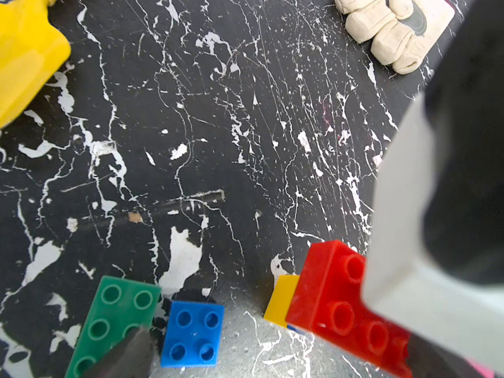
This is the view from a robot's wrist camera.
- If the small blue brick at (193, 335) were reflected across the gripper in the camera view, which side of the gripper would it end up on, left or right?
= right
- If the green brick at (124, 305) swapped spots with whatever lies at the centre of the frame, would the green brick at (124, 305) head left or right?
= right
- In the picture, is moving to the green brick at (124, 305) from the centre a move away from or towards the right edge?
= away from
